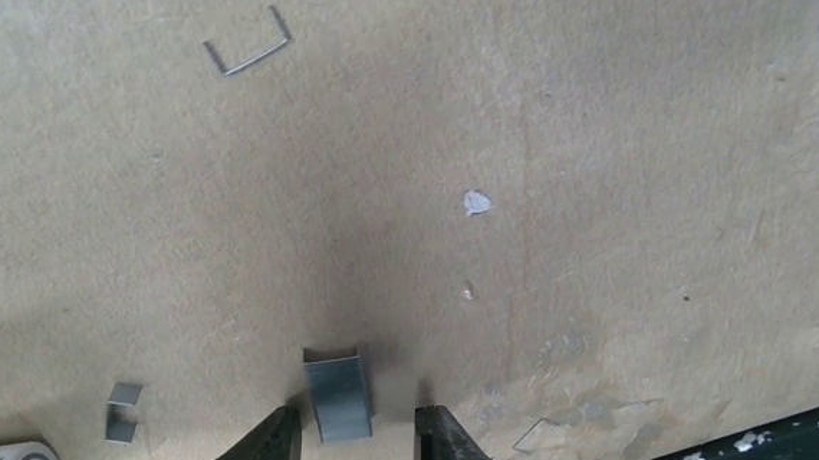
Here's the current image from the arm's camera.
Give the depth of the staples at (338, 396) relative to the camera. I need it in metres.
I'd estimate 0.146 metres.
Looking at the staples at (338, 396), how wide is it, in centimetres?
Looks like 1.5 centimetres.
